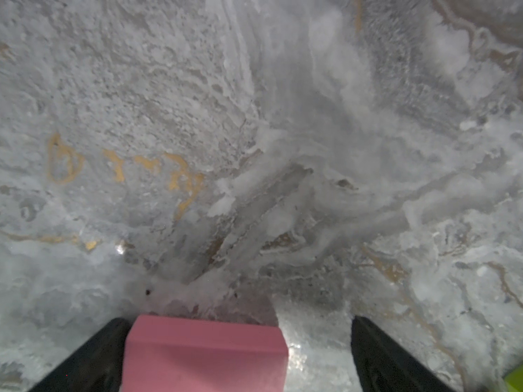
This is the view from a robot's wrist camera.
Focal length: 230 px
**Would you say the pink block is left or right of the gripper? Tell me briefly.**
Left, judging by the image.

**Report the depth value at the pink block. A rough figure will do. Tell me briefly.**
Maybe 8 cm.

